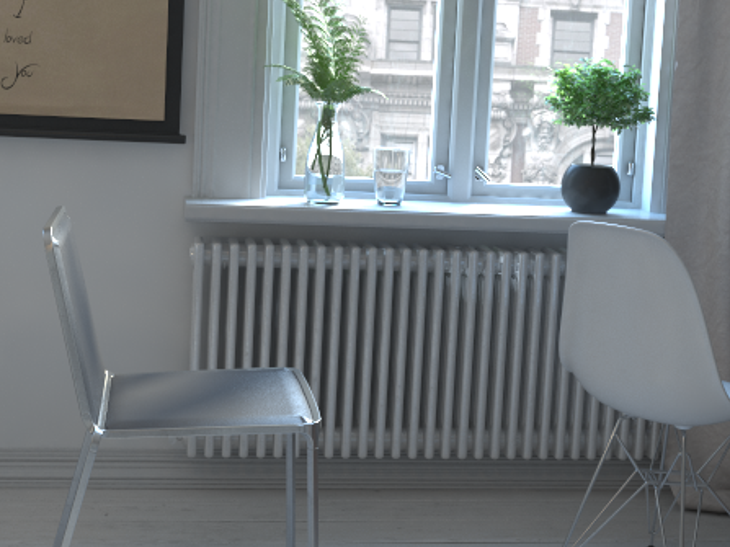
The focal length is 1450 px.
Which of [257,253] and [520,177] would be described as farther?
[520,177]

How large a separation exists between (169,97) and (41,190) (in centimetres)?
40

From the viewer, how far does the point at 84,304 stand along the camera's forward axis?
286cm

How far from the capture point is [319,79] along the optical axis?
3583mm

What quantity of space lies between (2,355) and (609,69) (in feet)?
5.59

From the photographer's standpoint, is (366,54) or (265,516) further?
(366,54)

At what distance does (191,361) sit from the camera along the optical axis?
3.62 meters

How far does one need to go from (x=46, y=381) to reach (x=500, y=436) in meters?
1.18

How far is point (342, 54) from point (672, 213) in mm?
933

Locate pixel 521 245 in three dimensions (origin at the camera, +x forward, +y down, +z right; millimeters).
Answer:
(3844, -74, 418)

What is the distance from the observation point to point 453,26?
3.83 metres

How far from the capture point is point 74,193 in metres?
3.66

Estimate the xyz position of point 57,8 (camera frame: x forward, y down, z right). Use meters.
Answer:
(3.55, -0.65, -0.75)

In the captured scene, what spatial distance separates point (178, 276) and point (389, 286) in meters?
0.54

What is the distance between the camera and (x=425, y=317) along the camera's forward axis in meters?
3.80

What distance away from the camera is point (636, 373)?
294 centimetres

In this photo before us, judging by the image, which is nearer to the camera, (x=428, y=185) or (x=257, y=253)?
(x=257, y=253)

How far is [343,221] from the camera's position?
3.58 metres

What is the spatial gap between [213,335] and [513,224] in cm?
80

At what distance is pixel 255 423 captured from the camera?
8.76 ft

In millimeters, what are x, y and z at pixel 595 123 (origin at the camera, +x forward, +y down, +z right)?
(3647, -381, 584)
